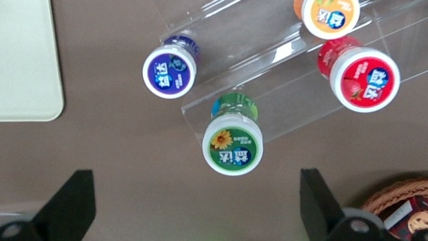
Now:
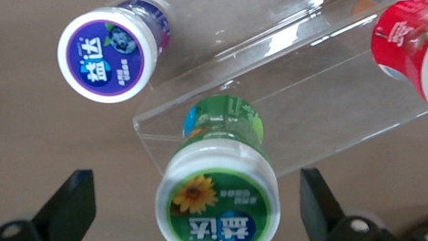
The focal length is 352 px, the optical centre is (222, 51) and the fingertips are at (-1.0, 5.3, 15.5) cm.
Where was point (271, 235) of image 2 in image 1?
[259, 159]
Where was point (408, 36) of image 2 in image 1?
[330, 60]
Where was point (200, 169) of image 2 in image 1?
[223, 127]
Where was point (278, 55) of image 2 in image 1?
[266, 68]
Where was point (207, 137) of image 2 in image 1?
[226, 113]
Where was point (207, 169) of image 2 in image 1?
[227, 127]
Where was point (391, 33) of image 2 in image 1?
[324, 57]
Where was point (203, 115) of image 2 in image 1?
[223, 103]
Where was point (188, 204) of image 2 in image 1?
[218, 145]
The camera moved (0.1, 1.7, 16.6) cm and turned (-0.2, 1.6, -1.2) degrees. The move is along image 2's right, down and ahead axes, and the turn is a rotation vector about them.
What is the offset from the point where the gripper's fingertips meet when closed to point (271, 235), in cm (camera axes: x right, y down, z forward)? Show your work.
Same point in image 1: (259, 159)
Lens distortion: small
Without the rotation = (259, 159) rotated by (0.2, -1.6, 1.2) degrees = (247, 158)
Disparity in y = 158 − 235 = -77 px
Pixels from centre = 158 − 51 = 107 px
Depth = (focal length × move down − pixels from centre × move ahead) / disparity = (352 × 1.7 − 107 × 16.6) / (-77) = (598.4 − 1776.2) / (-77) = -1177.8 / (-77) = 15.3 cm
Right of the camera = (x − centre x) × depth / focal length = (271 − 222) × 15.3 / 352 = 2.1 cm
Down from the camera = (y − centre y) × depth / focal length = (235 − 51) × 15.3 / 352 = 8.0 cm
Offset = (right, down, depth) − fingertips = (2.1, 8.0, 15.3) − (-1.0, 5.3, 15.5) = (3.1, 2.7, -0.2) cm
Would closing now pinch that exact spot? no
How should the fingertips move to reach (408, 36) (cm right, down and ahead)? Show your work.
Same point in image 1: (330, 60)
Lens distortion: small
Without the rotation = (330, 60) rotated by (0.2, -1.6, 1.2) degrees = (319, 61)
Disparity in x = 319 − 408 = -89 px
Pixels from centre = 319 − 222 = 97 px
Depth = (focal length × move right − pixels from centre × move ahead) / disparity = (352 × 0.1 − 97 × 16.6) / (-89) = (35.2 − 1610.2) / (-89) = -1575 / (-89) = 17.7 cm
Right of the camera = (x − centre x) × depth / focal length = (408 − 222) × 17.7 / 352 = 9.4 cm
Down from the camera = (y − centre y) × depth / focal length = (36 − 51) × 17.7 / 352 = -0.8 cm
Offset = (right, down, depth) − fingertips = (9.4, -0.8, 17.7) − (-1.0, 5.3, 15.5) = (10.4, -6.1, 2.2) cm
Would closing now pinch that exact spot? no
